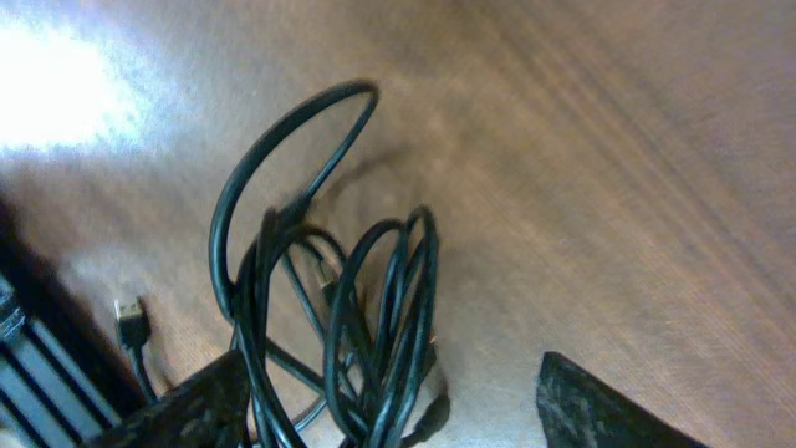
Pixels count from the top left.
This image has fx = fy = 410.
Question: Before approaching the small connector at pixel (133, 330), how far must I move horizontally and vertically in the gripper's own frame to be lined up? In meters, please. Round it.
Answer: Left 0.17 meters, down 0.10 meters.

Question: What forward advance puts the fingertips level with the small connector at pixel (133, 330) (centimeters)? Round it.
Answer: 14 centimeters.

